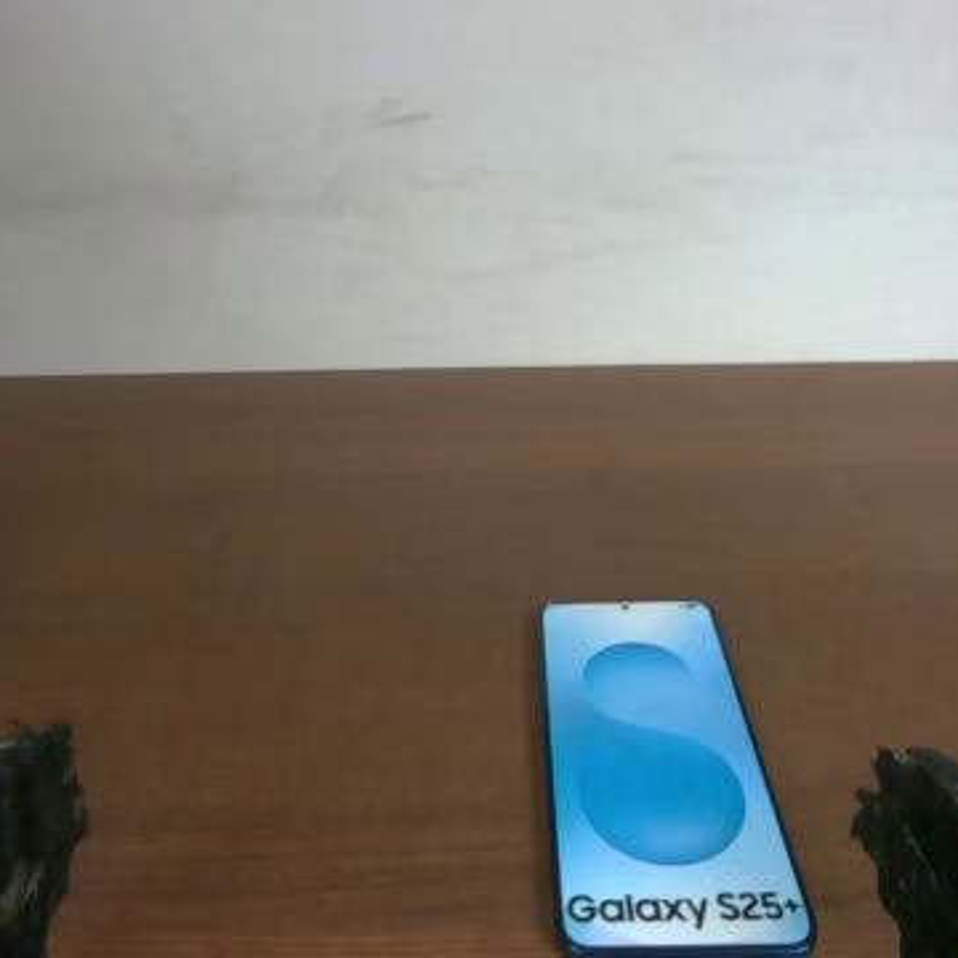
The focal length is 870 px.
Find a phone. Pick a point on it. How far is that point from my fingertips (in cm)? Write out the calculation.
Where the fingertips would meet: pixel (480, 787), depth: about 9.5 cm
Phone: pixel (674, 855), depth: about 27.5 cm
Forward = object depth - fingertip depth = 27.5 - 9.5 = 18.0 cm
Right of the fingertips: about 6.0 cm
Down from the fingertips: about 8.6 cm
Total distance = sqrt(forward^2 + right^2 + down^2) = sqrt(18.0^2 + 6.0^2 + 8.6^2) = 20.8 cm
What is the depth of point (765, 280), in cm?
60.0
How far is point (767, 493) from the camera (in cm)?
47.7
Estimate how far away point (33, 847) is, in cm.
8.7
